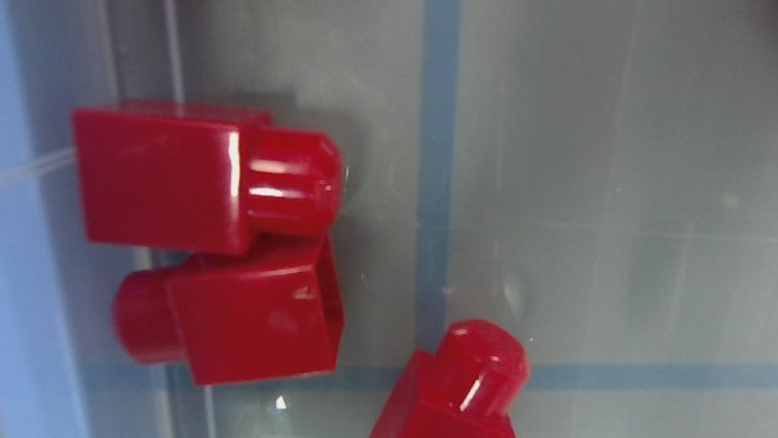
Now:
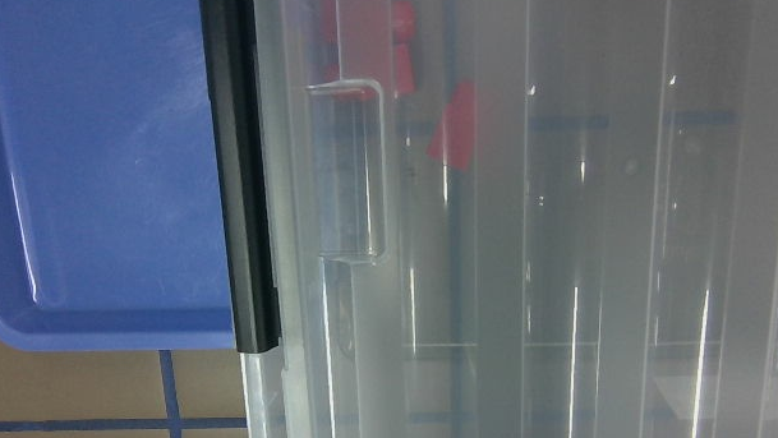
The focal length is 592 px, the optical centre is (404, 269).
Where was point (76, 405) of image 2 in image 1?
out of view
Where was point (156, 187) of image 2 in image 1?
out of view
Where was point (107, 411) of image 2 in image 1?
out of view
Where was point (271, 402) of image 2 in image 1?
out of view
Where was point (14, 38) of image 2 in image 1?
out of view
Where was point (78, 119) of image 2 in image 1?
out of view
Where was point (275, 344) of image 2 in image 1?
out of view
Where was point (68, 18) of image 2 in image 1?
out of view
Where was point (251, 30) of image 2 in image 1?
out of view
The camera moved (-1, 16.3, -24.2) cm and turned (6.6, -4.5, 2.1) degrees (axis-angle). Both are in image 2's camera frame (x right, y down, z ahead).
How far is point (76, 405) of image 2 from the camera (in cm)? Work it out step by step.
Match in image 1: out of view, so can't triangulate
Depth by eye ≈ 49.5 cm
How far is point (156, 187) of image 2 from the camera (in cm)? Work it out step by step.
Match in image 1: out of view, so can't triangulate
Depth by eye ≈ 44.8 cm
